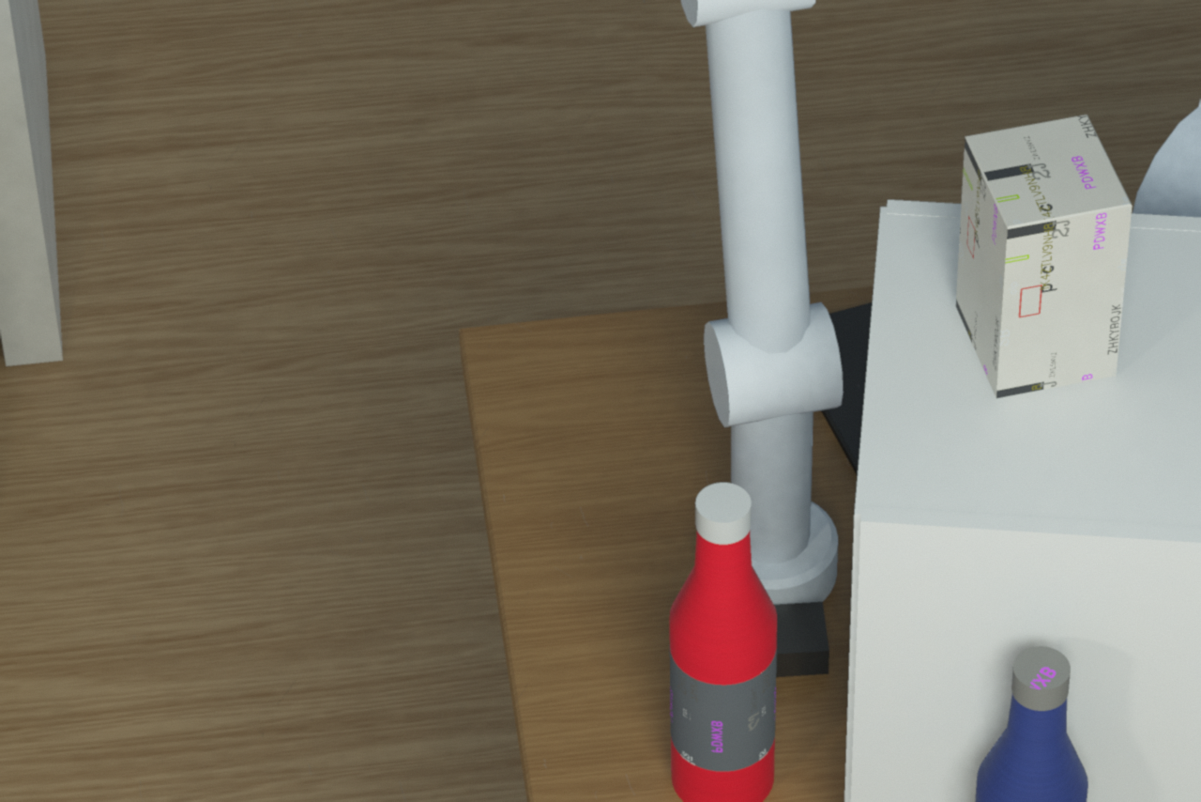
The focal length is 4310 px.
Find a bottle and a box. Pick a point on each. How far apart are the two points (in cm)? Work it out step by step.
Bottle: at (722, 661), depth ≈ 238.5 cm
Box: at (1041, 255), depth ≈ 222.4 cm
Difference in the image plane ≈ 27.1 cm
Depth difference = 238.5 − 222.4 = 16.1 cm
Total distance = √(difference in the image plane² + depth difference²) = √(27.1² + 16.1²) = 31.5 cm
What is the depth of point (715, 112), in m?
2.399
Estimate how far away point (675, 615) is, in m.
2.395
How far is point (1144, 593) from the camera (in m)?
2.248
